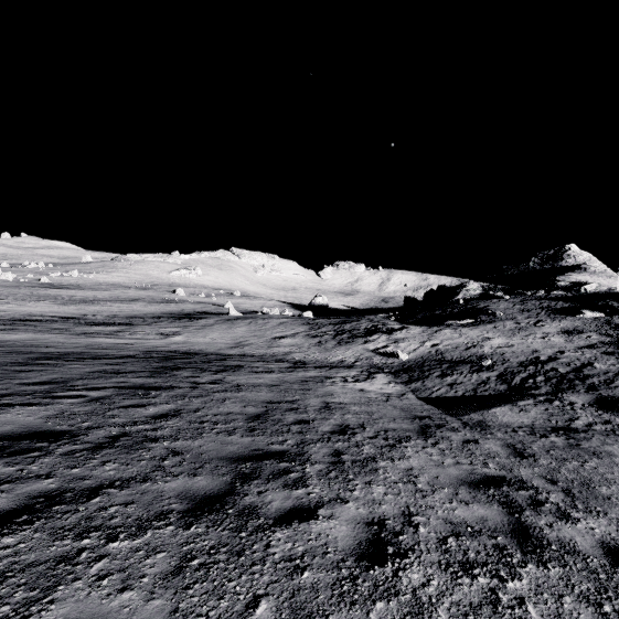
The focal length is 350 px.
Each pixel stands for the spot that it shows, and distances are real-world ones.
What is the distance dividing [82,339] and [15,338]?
3.07m

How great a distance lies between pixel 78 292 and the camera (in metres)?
54.5

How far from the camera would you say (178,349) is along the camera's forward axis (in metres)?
20.8

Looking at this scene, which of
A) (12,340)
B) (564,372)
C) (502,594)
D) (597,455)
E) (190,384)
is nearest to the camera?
(502,594)

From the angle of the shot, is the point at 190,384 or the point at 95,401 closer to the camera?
the point at 95,401

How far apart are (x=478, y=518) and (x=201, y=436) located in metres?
5.01

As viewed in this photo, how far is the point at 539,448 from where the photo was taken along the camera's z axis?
8.46 m

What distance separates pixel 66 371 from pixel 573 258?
7238 cm

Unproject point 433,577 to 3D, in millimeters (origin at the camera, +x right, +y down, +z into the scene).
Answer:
(1265, 2756, 3479)

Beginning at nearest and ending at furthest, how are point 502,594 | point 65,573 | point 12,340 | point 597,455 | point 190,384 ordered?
1. point 65,573
2. point 502,594
3. point 597,455
4. point 190,384
5. point 12,340

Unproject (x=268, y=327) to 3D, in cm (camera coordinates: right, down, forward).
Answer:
(-351, 165, 3041)

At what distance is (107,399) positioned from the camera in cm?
880

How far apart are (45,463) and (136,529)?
8.09ft

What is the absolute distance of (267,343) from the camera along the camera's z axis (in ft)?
81.8

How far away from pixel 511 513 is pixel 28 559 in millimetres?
5962

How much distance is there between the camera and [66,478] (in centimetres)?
484

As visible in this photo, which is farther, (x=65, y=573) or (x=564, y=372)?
(x=564, y=372)

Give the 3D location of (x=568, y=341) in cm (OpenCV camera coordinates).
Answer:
(1834, 236, 2474)

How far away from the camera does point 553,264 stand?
60927 millimetres

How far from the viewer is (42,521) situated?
12.6ft

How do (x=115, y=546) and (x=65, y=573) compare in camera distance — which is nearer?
(x=65, y=573)

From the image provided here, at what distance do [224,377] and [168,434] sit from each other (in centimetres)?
623

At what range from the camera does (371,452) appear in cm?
682
